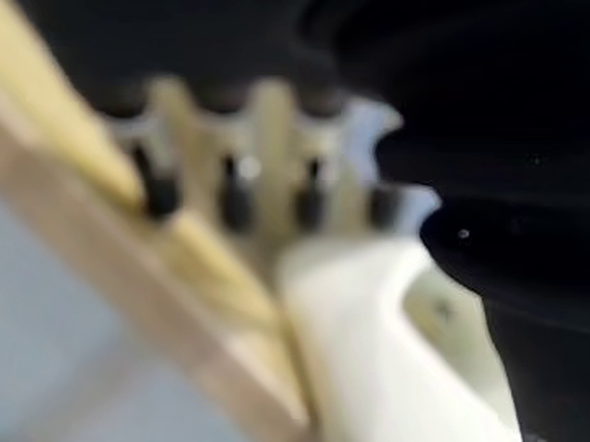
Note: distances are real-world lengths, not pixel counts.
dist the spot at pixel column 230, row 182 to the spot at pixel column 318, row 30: 103 millimetres.
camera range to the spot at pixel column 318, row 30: 79 millimetres.
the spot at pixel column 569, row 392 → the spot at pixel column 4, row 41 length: 163 millimetres.
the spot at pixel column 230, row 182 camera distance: 178 millimetres.
